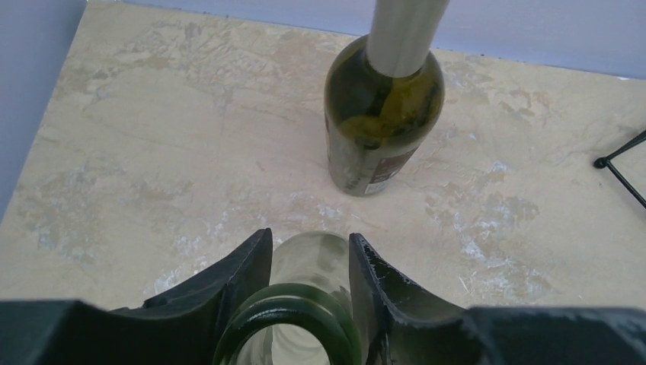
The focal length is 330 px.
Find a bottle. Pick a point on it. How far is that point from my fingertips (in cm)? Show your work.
Where the fingertips would meet: at (310, 238), depth ≈ 14.8 cm
Bottle: at (384, 83), depth ≈ 16.8 cm
Ahead = object depth - fingertip depth = 16.8 - 14.8 = 2.0 cm
Right of the fingertips ≈ 3.6 cm
Down from the fingertips ≈ -7.6 cm
Total distance = sqrt(ahead^2 + right^2 + down^2) = sqrt(2.0^2 + 3.6^2 + (-7.6)^2) = 8.6 cm
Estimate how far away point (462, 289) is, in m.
0.350
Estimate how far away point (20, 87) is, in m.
0.393
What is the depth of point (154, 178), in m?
0.384
